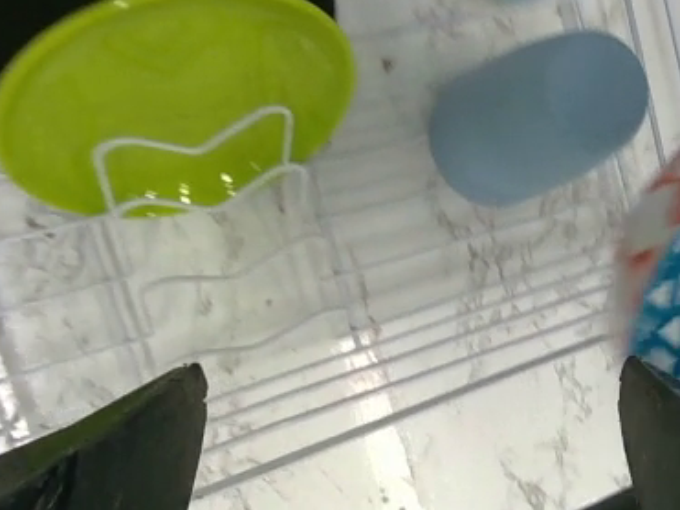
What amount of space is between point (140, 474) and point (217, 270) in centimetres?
28.0

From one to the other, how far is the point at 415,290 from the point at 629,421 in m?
0.284

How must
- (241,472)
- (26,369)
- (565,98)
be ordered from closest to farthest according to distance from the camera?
1. (565,98)
2. (26,369)
3. (241,472)

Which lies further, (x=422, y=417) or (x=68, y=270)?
(x=422, y=417)

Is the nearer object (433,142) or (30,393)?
(30,393)

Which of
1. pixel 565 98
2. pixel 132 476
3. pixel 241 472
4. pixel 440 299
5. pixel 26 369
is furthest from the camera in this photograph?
pixel 440 299

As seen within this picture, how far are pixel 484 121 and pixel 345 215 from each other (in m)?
0.102

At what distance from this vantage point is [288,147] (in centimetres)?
34.6

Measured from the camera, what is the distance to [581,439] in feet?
1.458

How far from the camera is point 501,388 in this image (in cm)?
43.1

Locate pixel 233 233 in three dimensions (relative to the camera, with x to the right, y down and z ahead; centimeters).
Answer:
(-5.6, -1.1, 39.4)

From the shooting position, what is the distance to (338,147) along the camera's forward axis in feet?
1.337

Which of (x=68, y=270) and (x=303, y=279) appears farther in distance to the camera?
(x=303, y=279)

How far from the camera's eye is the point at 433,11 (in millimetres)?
422

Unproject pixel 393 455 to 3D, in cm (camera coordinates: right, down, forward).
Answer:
(3.1, 11.8, 41.5)

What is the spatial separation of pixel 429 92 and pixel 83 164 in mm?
202

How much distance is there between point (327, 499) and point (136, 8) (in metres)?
0.276

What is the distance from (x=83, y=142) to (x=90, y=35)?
0.173ft

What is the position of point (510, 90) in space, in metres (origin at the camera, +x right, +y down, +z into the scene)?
(0.077, -0.073, 0.320)

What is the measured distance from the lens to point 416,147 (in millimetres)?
419

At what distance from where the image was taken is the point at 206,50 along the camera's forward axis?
28.0cm

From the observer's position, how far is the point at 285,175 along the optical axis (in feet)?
1.307

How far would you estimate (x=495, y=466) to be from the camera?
0.430m
